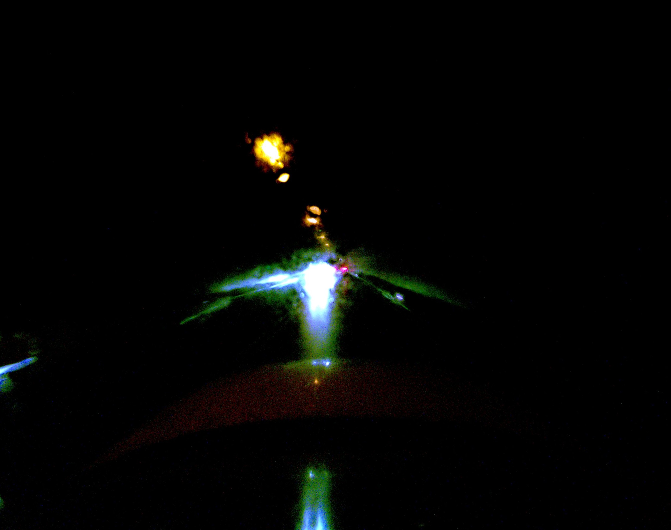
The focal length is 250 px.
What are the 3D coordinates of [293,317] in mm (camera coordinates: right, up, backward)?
(-1410, -1592, -7528)

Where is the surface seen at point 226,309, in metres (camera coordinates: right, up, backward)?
(-2.34, -0.92, -5.14)

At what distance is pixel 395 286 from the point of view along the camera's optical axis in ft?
48.1

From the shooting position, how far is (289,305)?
897 cm

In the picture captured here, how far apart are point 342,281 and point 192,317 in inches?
1010

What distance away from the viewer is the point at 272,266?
81.2ft

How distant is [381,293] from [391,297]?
7.71 feet

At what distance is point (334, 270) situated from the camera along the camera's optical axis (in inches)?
1168

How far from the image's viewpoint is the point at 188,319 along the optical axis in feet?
12.9

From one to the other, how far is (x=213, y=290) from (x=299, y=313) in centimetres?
412

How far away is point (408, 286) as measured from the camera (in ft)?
42.3

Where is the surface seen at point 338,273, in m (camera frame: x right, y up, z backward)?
(-0.15, -1.20, -29.68)

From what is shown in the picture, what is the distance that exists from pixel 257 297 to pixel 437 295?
246 inches

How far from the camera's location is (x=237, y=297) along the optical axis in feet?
19.1

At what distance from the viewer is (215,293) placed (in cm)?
455

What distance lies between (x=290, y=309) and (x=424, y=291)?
5.52 metres

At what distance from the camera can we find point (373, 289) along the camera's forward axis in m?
14.8

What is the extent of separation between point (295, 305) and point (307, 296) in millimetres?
2657
